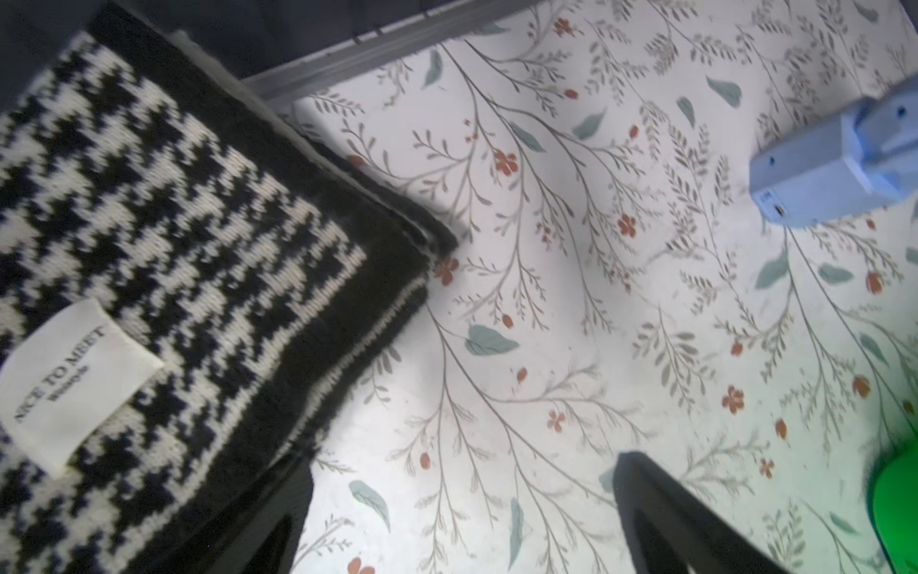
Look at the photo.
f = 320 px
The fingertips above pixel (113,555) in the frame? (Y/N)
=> Y.
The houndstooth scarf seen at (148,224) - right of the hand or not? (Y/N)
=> N
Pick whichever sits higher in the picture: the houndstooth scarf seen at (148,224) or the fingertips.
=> The houndstooth scarf seen at (148,224) is higher in the picture.
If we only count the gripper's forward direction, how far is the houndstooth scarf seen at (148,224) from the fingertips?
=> 64 millimeters or so.
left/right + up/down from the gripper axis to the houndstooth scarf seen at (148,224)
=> Go 125 millimeters left and 50 millimeters up.
